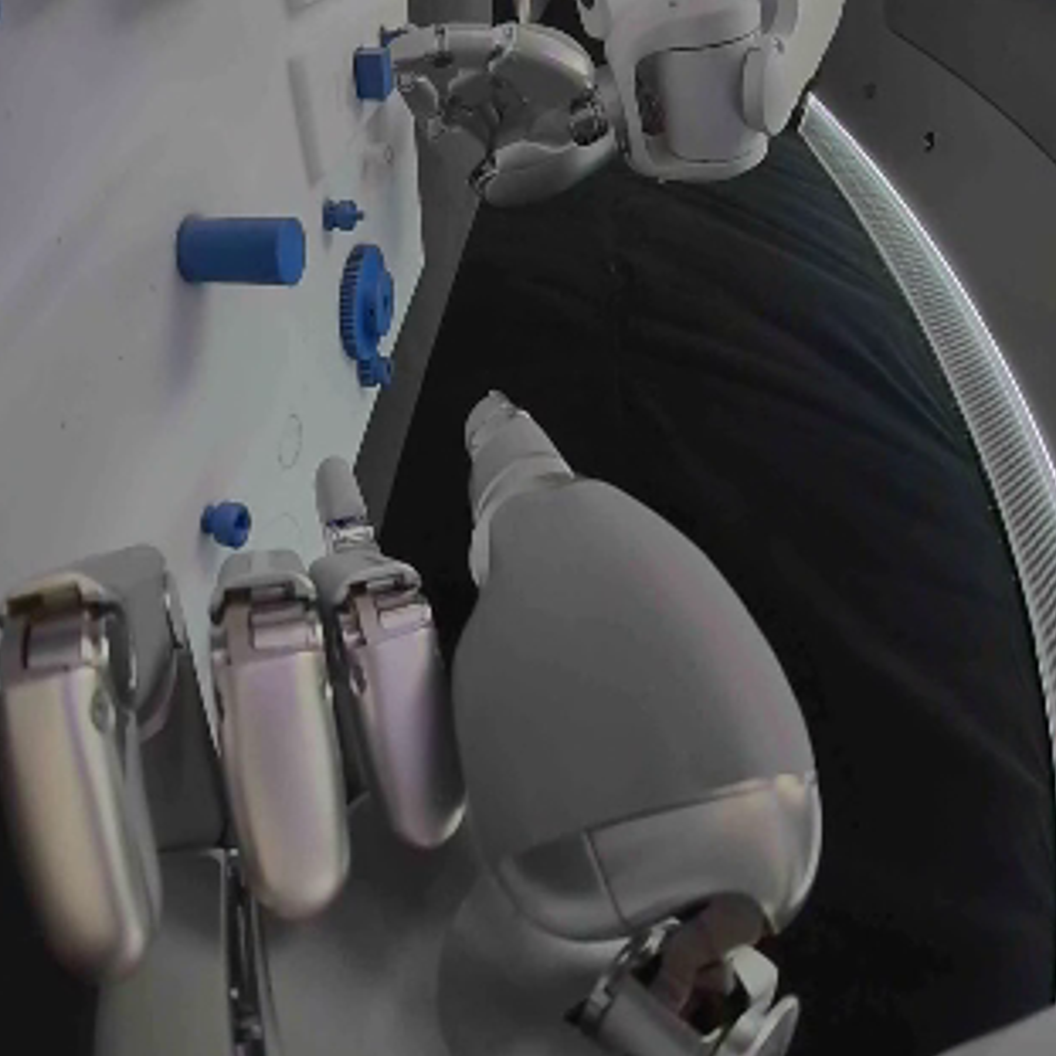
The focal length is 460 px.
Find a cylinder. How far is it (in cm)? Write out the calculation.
Position in the image: (205, 249)
Edge pixels: (241, 219), (241, 283)
Size in pixels = 283 - 219 = 64 px
Real size: about 1.5 cm
Distance = focal length * real size / size in pixels = 460 * 1.5 / 64 = 10.8 cm
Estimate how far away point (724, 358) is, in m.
0.994
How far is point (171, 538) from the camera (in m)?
0.129
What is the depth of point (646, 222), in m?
1.255
